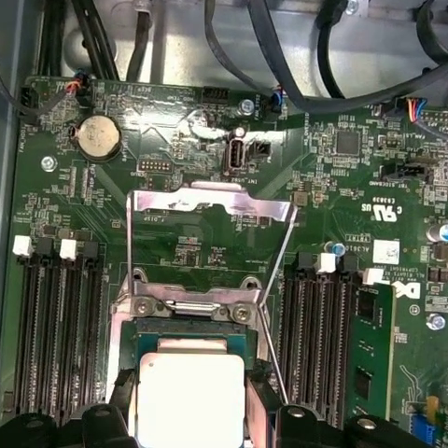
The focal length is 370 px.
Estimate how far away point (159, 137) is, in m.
0.18
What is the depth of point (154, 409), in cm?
14.3
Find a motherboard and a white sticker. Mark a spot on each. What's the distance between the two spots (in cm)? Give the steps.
Motherboard: at (367, 299), depth ≈ 16.5 cm
White sticker: at (385, 251), depth ≈ 18.2 cm
Offset in the image plane ≈ 2.8 cm
Depth offset = 18.2 - 16.5 = 1.7 cm
Distance = √(offset in the image plane² + depth offset²) = √(2.8² + 1.7²) = 3.3 cm
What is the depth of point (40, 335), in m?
0.17
